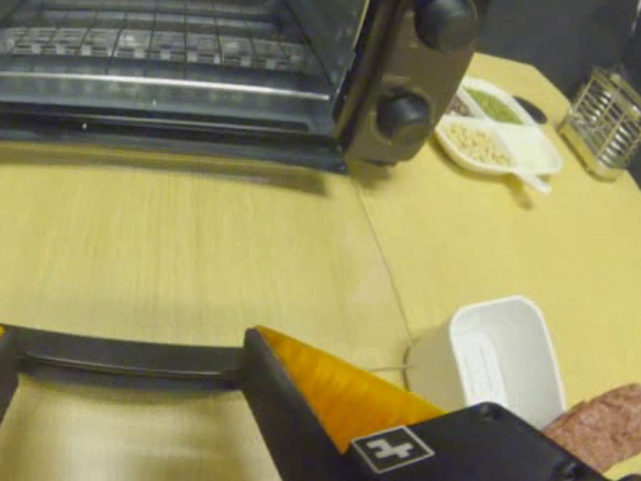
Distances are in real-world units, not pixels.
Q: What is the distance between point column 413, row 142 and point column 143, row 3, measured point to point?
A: About 29.1 cm apart.
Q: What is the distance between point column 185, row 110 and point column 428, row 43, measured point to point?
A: About 16.1 cm apart.
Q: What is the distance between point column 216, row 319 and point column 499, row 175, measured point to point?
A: About 30.2 cm apart.
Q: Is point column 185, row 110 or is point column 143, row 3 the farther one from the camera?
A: I think point column 143, row 3.
